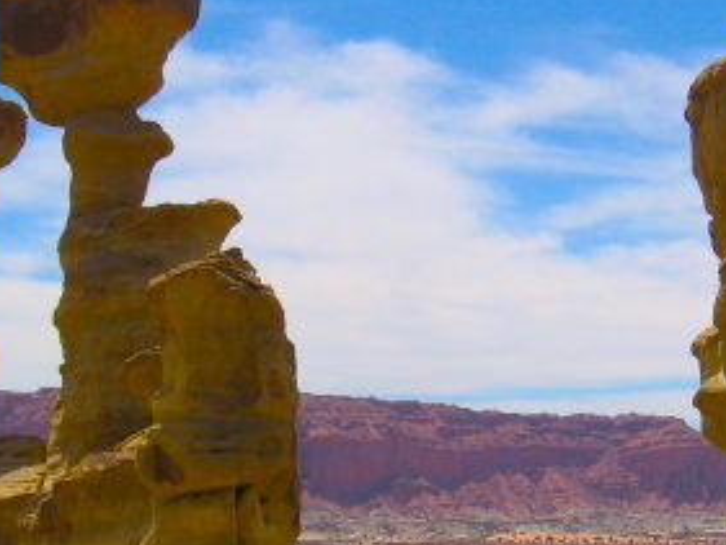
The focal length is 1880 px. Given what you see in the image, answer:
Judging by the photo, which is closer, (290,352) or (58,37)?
(290,352)

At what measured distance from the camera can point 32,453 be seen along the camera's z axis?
2662 cm

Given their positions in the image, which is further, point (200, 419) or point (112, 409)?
point (112, 409)

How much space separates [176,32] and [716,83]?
10484 mm

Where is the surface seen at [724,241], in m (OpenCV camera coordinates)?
(2.96, -0.25, 15.31)

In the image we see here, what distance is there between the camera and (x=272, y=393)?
17.6 metres

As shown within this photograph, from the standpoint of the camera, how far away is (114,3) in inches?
913

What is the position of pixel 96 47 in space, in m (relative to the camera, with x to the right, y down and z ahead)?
(-3.29, -2.79, 23.54)

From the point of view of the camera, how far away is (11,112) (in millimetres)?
28227

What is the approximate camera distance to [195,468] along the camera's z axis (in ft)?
56.7

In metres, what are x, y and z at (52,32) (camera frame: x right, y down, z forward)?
(-3.92, -3.04, 24.06)

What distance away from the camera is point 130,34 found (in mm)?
23318

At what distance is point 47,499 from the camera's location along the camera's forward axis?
19773mm

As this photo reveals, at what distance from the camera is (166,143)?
23594 millimetres

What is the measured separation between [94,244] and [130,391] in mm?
2613

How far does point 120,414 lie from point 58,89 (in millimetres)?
4697

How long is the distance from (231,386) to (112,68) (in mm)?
7159

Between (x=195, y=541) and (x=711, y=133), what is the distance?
626 centimetres

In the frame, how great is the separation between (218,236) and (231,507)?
506 centimetres

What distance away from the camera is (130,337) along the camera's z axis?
21.7 metres

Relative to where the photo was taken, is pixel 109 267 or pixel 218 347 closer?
pixel 218 347
